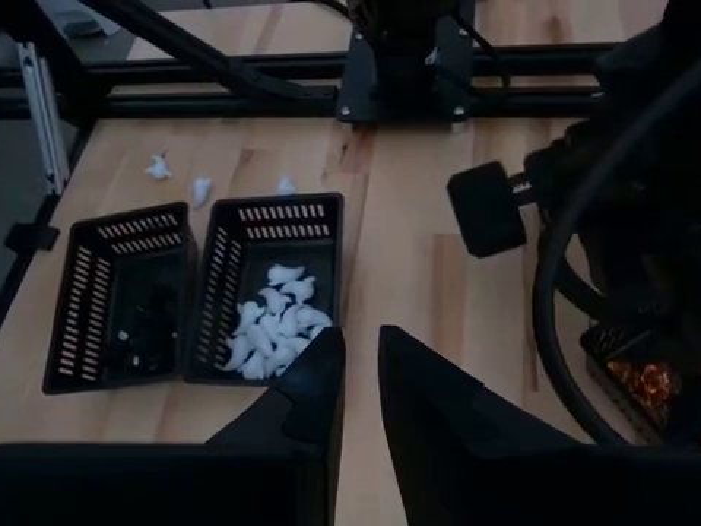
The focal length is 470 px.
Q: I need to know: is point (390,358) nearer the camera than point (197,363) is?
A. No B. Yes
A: B. Yes
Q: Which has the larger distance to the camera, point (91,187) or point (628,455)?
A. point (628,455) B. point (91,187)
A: B. point (91,187)
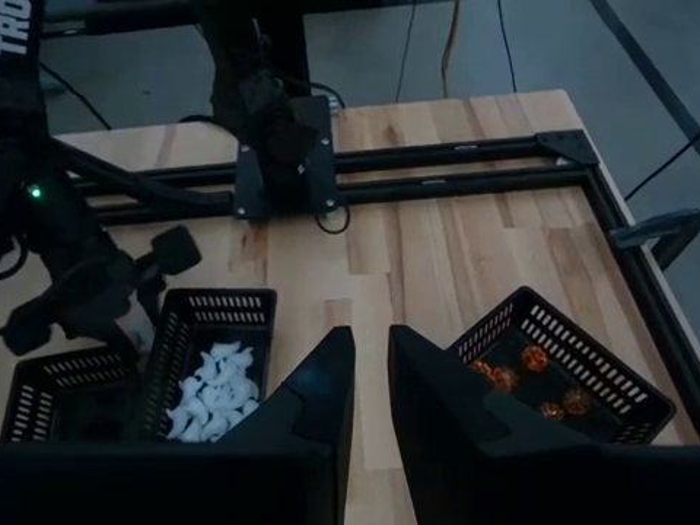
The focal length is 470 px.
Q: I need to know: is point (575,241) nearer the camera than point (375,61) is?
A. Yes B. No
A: A. Yes
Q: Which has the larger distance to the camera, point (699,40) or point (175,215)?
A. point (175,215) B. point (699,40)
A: B. point (699,40)
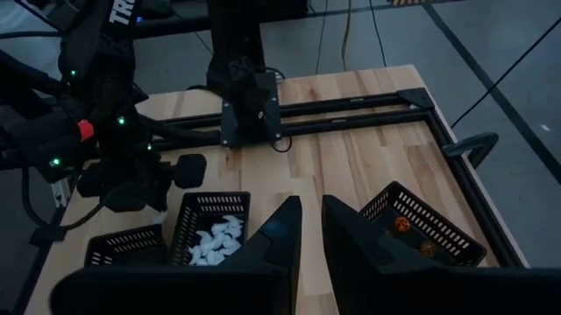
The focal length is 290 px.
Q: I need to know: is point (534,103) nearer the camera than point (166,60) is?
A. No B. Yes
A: B. Yes
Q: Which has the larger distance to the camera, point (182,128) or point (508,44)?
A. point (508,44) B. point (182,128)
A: A. point (508,44)
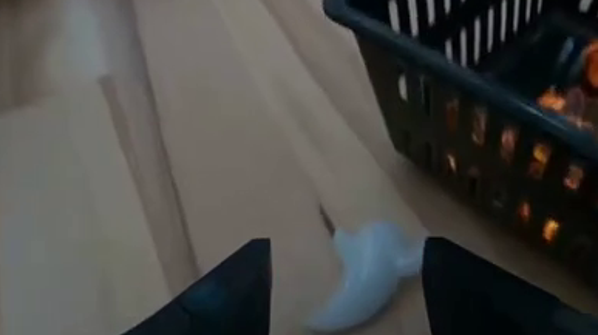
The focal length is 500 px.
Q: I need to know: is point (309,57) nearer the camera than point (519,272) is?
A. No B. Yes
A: A. No
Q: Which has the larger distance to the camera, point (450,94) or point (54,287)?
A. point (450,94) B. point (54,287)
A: B. point (54,287)
